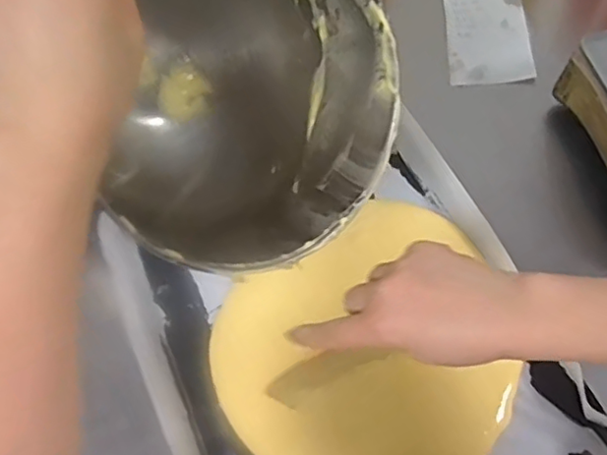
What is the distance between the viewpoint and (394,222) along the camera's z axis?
2.442ft

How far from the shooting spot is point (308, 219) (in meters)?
0.47

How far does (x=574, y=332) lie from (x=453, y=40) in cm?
64.3

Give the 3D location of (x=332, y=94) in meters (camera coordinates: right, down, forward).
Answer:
(0.027, -0.112, 0.516)

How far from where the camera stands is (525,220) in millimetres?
820

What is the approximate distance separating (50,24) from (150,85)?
0.27 meters

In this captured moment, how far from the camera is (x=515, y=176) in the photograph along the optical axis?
2.740 feet

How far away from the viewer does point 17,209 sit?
28.5 cm

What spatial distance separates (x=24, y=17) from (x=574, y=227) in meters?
0.75

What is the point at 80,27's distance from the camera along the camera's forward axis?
279 millimetres

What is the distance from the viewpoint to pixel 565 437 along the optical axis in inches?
23.88

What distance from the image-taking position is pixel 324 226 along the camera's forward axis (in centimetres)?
45.6

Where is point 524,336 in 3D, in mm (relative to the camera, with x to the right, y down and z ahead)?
(137, 67, 358)

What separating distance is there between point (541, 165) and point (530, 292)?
535 mm

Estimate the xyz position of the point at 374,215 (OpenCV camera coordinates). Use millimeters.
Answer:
(93, -14, 757)

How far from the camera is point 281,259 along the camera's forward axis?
0.43 metres

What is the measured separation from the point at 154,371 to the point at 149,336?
0.05 metres
